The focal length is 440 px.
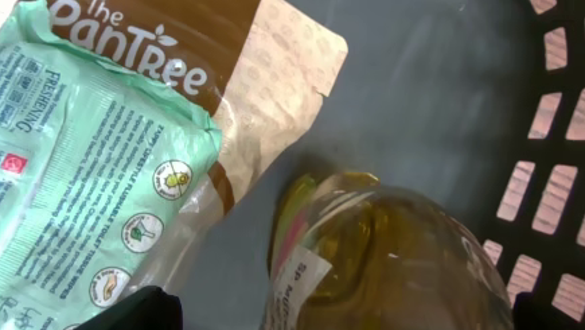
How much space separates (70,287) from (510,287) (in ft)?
0.49

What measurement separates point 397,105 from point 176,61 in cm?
9.7

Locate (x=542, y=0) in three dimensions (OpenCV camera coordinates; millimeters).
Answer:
(104, -68, 169)

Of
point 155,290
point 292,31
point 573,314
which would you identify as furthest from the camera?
point 292,31

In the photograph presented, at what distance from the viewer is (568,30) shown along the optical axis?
16.3 cm

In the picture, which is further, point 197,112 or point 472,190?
point 472,190

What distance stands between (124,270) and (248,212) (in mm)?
64

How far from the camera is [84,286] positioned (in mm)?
141

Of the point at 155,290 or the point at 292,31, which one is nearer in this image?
the point at 155,290

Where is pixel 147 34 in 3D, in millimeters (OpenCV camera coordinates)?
(-49, -45, 154)

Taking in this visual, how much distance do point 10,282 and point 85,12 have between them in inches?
3.42

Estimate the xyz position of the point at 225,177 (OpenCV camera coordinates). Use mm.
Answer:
(-25, 5, 170)

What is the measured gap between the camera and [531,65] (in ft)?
0.60

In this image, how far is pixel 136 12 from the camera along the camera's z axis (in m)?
0.15

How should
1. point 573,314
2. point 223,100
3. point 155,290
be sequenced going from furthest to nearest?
1. point 223,100
2. point 573,314
3. point 155,290

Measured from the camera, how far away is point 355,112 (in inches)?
7.71

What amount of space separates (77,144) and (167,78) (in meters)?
0.04

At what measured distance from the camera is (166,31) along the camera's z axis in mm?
156

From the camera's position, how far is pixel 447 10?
0.19 meters

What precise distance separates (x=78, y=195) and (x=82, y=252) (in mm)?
18

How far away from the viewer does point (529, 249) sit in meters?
0.15

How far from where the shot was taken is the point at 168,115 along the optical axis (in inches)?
5.71

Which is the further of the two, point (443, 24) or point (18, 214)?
point (443, 24)
